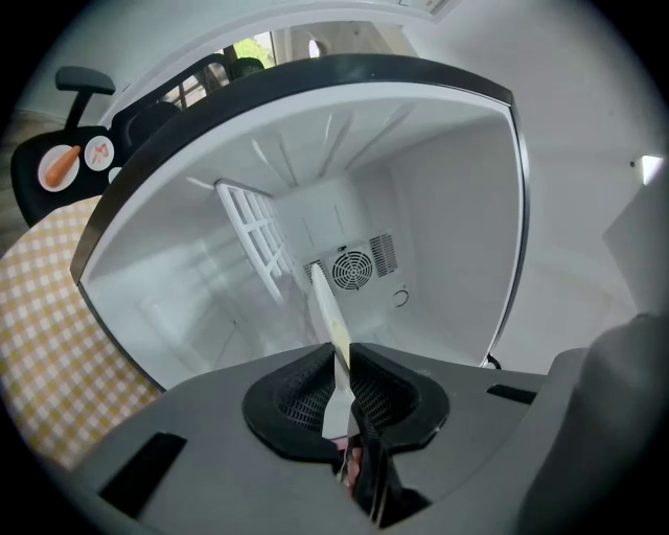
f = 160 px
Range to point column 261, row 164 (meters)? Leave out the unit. 0.088
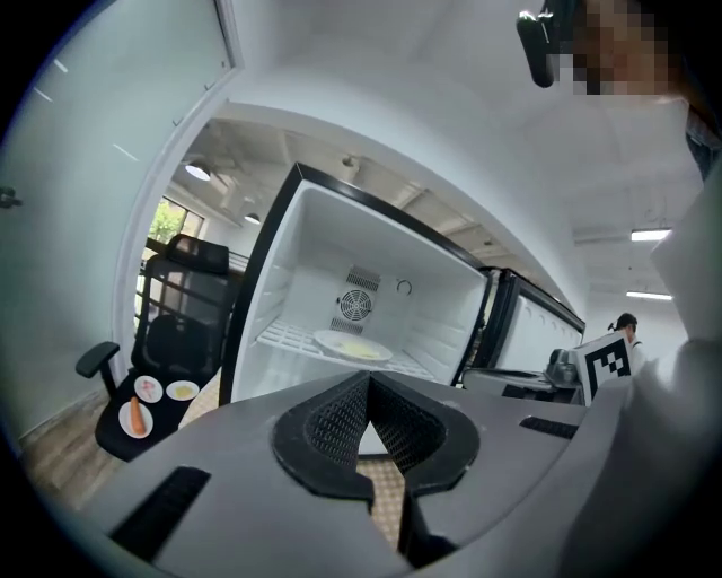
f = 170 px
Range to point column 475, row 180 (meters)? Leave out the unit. 1.187
